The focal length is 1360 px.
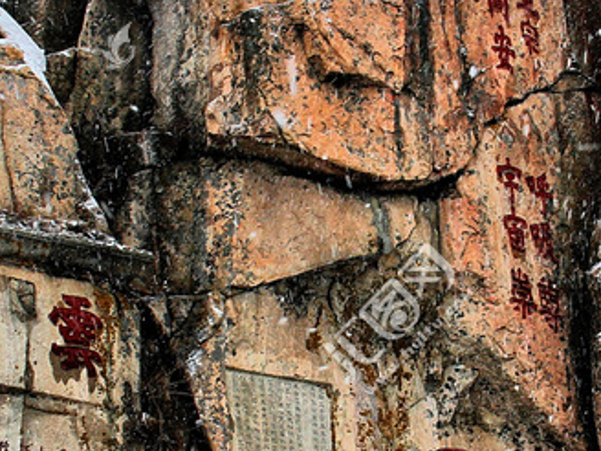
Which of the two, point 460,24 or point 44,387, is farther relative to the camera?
point 460,24

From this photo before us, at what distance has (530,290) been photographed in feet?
32.5

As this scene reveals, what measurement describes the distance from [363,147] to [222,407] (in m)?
2.13

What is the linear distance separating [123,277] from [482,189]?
2859mm

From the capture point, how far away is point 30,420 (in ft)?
26.3

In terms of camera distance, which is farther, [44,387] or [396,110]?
[396,110]

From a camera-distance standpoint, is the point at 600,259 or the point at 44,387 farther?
the point at 600,259

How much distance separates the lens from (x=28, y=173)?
8.78 metres

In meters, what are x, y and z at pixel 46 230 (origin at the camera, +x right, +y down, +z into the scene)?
(-1.55, 0.03, 8.49)

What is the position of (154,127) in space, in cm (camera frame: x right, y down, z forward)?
(-102, -68, 974)

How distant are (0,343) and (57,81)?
2674mm

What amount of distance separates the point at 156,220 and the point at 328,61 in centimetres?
163

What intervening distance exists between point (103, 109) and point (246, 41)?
1167 mm

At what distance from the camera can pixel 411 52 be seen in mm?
10000

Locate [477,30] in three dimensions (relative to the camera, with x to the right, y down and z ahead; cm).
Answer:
(135, -148, 1040)

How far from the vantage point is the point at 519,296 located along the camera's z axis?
984 centimetres

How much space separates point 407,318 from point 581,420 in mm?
1488

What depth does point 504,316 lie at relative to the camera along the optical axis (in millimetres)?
9710

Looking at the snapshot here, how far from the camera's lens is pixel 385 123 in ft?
31.9

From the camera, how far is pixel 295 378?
915cm

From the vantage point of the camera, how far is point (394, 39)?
32.3 feet
